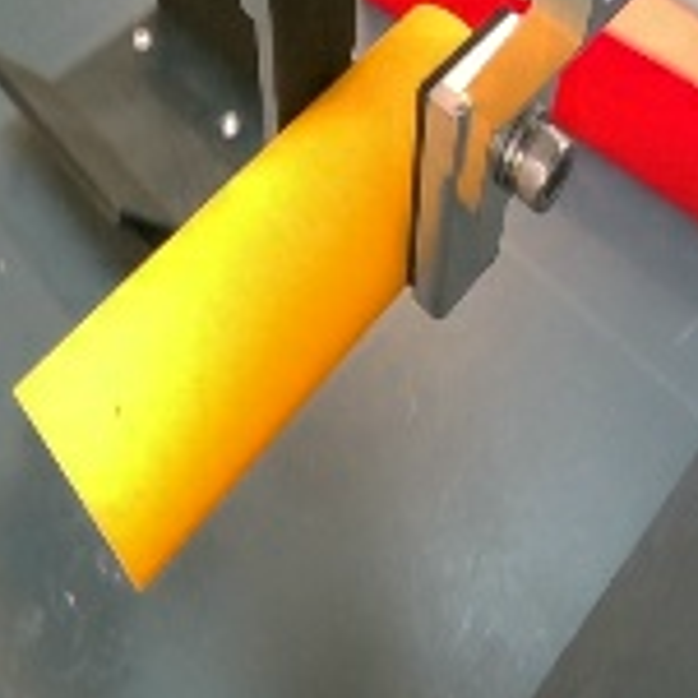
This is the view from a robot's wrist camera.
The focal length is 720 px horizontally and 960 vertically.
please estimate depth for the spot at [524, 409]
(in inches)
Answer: approx. 11.3 in
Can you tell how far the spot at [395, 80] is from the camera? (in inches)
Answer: approx. 5.9 in
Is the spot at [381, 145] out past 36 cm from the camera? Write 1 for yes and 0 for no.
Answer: 0
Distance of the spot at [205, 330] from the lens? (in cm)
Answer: approx. 13.0 cm
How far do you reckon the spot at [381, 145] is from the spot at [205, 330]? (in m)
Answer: approx. 0.045 m
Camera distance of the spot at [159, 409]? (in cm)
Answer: approx. 12.6 cm
